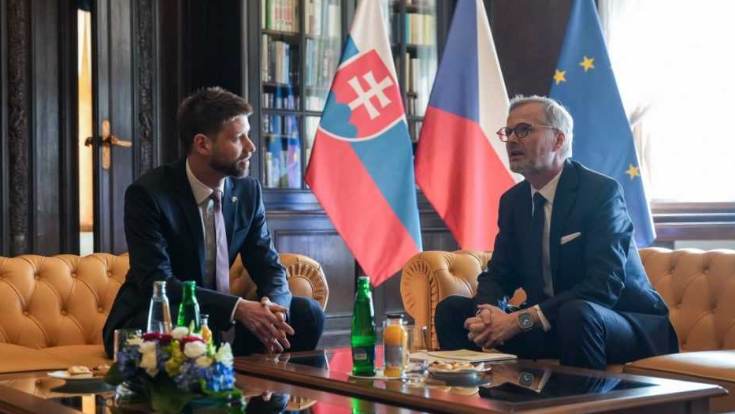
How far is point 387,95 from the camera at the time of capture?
454 centimetres

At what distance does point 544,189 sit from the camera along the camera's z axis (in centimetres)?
319

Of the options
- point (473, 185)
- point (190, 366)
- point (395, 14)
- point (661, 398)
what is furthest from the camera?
point (395, 14)

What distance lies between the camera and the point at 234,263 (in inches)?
140

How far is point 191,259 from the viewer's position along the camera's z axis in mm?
3189

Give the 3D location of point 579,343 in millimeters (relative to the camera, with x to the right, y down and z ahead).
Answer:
(591, 380, 2750)

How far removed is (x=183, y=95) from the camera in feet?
16.8

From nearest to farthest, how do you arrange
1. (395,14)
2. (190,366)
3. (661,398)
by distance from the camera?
(190,366), (661,398), (395,14)

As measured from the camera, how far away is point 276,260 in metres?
3.36

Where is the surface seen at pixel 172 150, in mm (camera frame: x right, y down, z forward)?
(-1007, -294, 5081)

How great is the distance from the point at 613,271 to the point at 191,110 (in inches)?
57.6

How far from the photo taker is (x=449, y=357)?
8.38 feet

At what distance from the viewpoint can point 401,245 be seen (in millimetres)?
4428

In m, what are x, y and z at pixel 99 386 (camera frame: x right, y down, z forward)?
(-0.61, 0.41, 2.24)

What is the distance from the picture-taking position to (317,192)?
172 inches

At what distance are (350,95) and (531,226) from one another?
1545 mm

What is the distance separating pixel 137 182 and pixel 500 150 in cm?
194

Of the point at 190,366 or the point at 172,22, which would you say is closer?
the point at 190,366

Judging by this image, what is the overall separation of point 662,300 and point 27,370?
200 centimetres

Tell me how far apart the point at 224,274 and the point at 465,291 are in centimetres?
88

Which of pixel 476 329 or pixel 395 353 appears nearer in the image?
pixel 395 353

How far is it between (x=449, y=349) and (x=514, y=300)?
0.60 meters

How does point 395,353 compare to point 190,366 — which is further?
point 395,353
